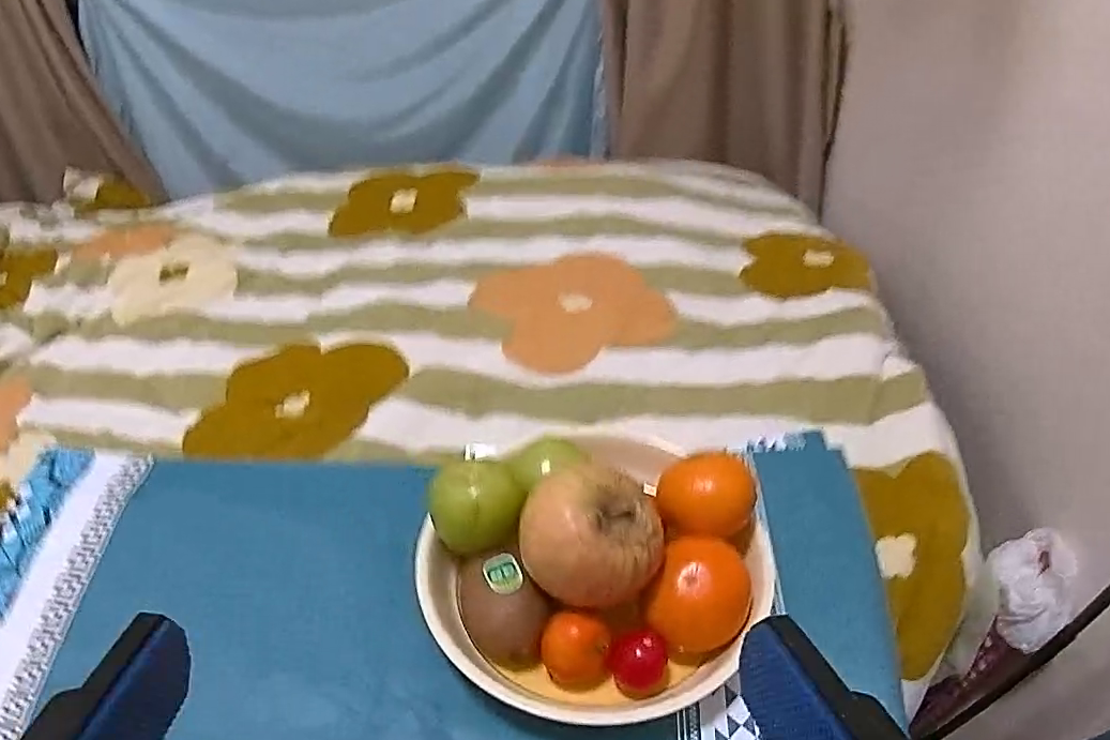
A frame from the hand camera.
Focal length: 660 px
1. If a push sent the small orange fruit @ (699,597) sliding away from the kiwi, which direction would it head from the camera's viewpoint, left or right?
right
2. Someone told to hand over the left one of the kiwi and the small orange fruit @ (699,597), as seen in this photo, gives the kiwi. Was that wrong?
no
